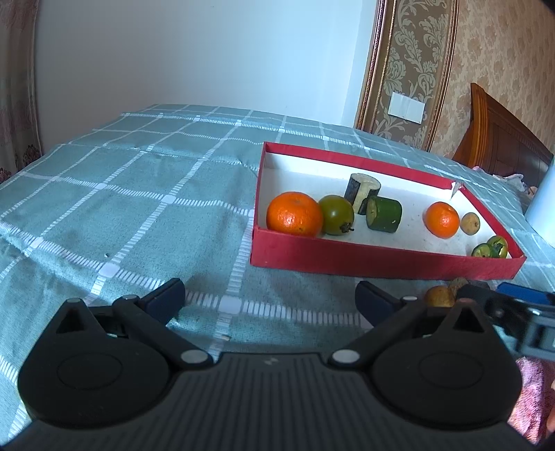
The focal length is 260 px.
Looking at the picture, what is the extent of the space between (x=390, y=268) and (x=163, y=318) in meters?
0.157

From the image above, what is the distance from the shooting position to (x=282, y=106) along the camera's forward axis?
84.8 cm

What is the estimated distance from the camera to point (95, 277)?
5.71 inches

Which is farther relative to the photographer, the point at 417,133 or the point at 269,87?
the point at 417,133

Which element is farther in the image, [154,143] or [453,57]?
[453,57]

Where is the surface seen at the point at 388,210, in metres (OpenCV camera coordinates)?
(0.111, -0.008, 0.225)

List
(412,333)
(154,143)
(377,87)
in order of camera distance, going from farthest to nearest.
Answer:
(377,87) > (154,143) > (412,333)

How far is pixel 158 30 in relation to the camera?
2.039ft

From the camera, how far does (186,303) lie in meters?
0.146

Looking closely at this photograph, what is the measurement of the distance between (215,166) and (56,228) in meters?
0.202

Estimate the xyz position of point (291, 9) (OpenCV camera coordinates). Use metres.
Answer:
(0.072, -0.698, 0.649)

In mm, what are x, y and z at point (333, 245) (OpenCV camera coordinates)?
(42, 17, 165)

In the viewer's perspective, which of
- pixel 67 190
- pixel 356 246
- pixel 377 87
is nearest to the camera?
pixel 356 246

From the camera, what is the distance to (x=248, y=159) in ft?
1.133

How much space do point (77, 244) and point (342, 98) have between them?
935mm

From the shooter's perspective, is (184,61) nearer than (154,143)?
No

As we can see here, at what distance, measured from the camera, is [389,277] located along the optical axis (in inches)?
7.22

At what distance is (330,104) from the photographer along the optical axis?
2.841ft

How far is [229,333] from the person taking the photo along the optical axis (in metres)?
0.134

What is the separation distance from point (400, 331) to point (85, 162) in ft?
1.255

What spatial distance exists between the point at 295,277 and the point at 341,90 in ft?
2.855

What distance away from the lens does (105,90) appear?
689 millimetres

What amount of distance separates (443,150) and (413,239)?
108.2cm
